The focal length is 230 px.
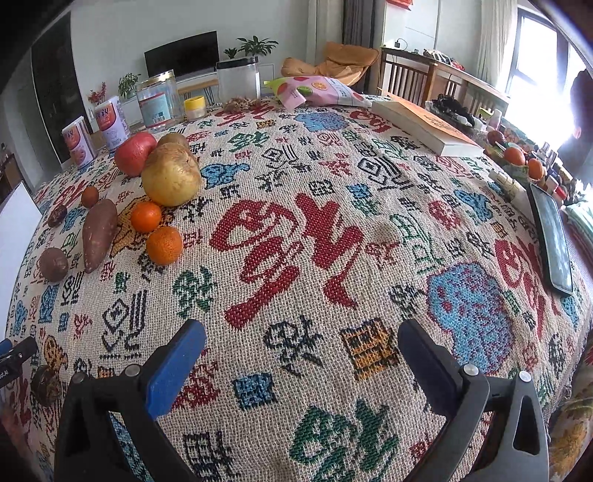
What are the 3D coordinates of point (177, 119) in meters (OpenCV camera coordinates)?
(-0.257, -0.287, 0.370)

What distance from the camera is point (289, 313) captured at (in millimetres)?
142

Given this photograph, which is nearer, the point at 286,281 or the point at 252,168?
the point at 286,281

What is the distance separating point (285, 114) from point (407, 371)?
41.8 cm

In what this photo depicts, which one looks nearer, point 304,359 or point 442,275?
point 304,359

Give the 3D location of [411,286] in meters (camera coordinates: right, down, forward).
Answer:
(0.082, 0.022, 0.152)

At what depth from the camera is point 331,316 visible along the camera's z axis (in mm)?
141

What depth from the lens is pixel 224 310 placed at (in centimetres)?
14.1

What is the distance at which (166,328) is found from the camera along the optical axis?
132mm

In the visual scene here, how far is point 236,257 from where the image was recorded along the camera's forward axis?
0.17 meters

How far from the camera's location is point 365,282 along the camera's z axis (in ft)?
0.50

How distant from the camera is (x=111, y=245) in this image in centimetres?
17.8

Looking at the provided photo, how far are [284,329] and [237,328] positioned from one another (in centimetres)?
3.0

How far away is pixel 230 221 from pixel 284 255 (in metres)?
0.06

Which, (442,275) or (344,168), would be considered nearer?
(442,275)

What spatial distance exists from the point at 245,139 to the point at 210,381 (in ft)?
1.00

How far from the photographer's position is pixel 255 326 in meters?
0.14
